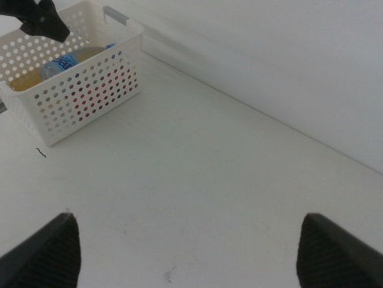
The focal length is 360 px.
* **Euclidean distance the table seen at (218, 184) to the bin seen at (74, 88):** 292 millimetres
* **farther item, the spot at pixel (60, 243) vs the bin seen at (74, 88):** the bin seen at (74, 88)
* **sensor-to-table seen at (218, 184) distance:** 607 millimetres
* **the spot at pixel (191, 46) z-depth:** 745 millimetres
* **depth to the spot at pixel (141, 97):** 751 millimetres
